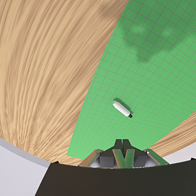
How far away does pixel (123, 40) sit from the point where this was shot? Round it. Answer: about 12 centimeters
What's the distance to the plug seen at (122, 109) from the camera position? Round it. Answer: about 18 centimeters
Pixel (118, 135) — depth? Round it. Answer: about 25 centimeters
